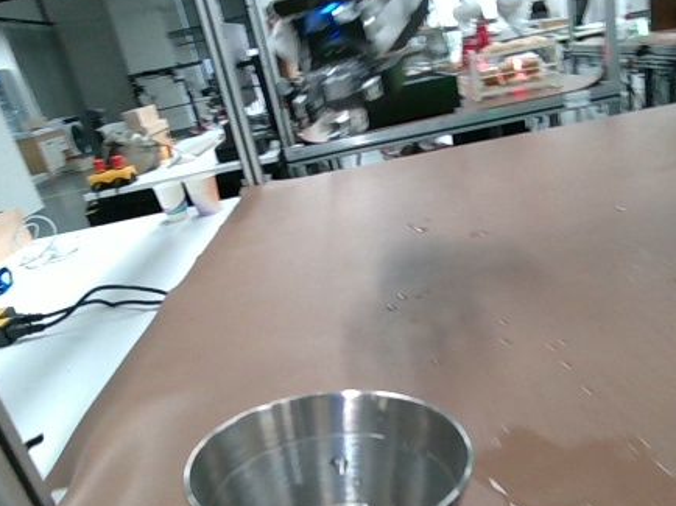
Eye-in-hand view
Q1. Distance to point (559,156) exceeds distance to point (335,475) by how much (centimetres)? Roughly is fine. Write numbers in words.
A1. one hundred eight centimetres

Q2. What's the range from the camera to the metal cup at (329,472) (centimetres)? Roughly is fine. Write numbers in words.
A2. fourteen centimetres

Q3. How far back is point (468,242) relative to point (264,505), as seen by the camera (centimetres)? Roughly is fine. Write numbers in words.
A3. seventy-three centimetres

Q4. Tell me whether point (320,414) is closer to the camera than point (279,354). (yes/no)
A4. yes

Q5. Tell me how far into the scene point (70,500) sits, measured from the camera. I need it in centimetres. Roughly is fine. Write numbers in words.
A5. forty-eight centimetres

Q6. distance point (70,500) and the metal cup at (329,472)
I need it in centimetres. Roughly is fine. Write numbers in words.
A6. forty-three centimetres

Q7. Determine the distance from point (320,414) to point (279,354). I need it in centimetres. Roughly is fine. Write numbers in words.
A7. fifty-two centimetres

